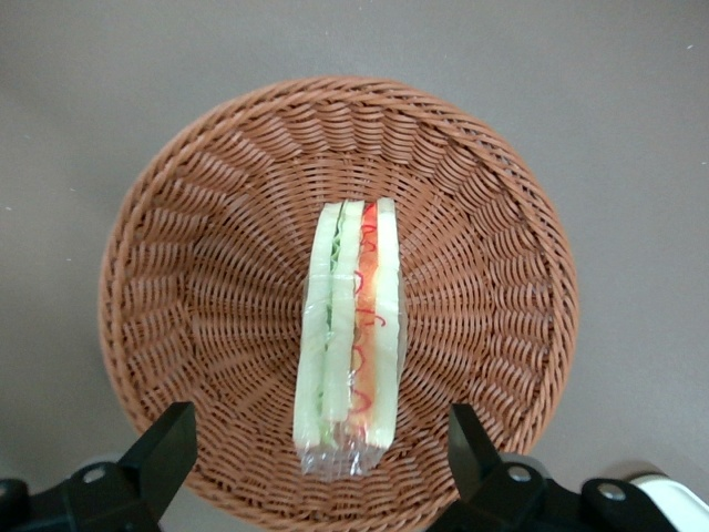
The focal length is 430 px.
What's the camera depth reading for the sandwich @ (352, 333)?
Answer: Estimated at 0.218 metres.
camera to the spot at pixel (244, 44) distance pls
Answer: Depth: 0.288 metres.
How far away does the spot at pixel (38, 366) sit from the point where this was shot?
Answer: 0.323 metres, roughly.
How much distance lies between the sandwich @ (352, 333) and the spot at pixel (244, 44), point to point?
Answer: The distance is about 0.211 metres.
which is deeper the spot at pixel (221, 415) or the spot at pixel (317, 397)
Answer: The spot at pixel (221, 415), by depth.
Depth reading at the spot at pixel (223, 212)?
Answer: Approximately 0.294 metres.
